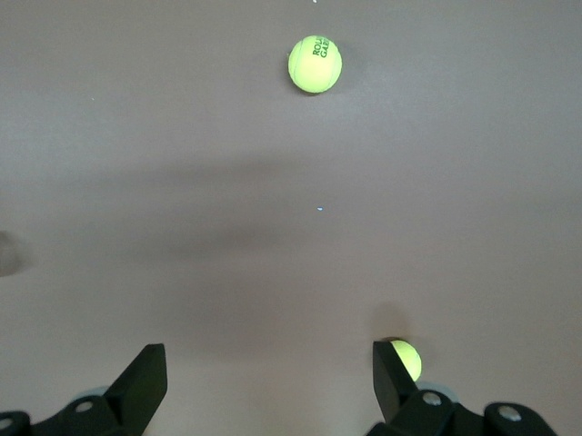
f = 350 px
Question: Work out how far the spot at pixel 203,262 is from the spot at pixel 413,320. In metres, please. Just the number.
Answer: 0.352

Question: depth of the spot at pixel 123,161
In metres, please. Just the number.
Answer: 0.524

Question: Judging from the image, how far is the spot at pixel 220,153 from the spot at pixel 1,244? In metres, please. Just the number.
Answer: 0.393

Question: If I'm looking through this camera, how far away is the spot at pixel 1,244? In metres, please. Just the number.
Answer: 0.563

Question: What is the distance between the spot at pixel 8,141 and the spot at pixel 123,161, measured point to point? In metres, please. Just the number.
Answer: 0.175

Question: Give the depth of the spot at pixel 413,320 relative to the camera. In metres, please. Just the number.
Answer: 0.571

